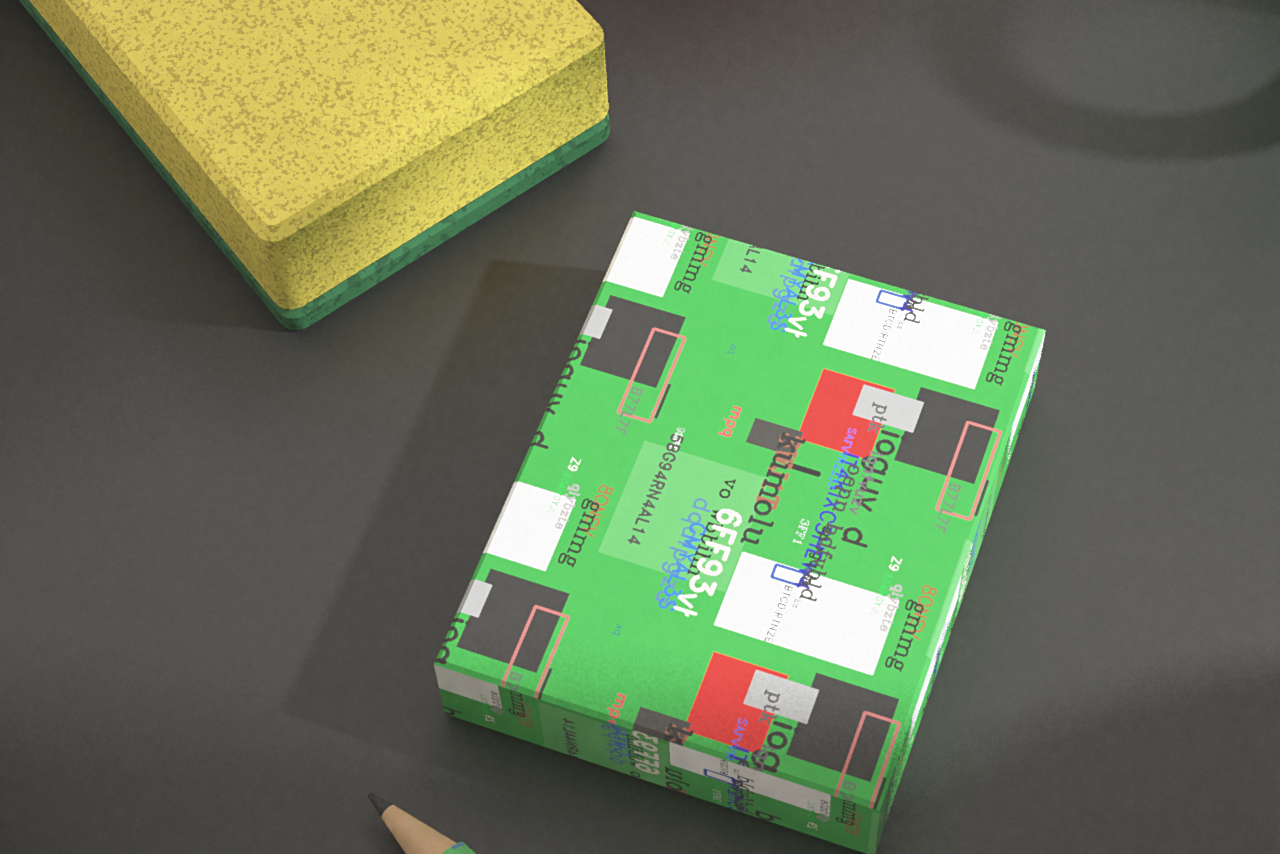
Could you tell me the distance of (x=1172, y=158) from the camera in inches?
19.90

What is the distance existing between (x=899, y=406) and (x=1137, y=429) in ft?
0.16

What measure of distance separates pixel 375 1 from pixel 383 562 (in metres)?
0.10

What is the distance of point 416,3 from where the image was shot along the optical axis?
1.602 feet

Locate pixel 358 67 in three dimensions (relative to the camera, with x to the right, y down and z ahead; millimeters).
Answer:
(-50, -63, 481)

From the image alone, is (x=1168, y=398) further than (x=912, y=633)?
Yes

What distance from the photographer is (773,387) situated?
0.46 m

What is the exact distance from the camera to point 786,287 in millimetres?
469

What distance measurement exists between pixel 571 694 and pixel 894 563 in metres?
0.06

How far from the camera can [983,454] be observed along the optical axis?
452 millimetres

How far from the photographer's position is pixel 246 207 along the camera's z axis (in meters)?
0.47

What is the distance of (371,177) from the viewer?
0.47m

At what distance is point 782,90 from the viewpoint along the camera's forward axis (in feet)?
1.69

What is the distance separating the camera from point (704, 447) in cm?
45.4

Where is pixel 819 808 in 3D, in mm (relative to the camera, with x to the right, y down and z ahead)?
(28, 60, 430)

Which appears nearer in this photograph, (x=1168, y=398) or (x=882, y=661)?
(x=882, y=661)

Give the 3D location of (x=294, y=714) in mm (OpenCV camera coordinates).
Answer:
(-58, 48, 455)

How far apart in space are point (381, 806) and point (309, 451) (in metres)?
0.07

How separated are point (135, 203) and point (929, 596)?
0.17 meters

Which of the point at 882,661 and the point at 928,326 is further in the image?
the point at 928,326

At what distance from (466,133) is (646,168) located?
0.04m
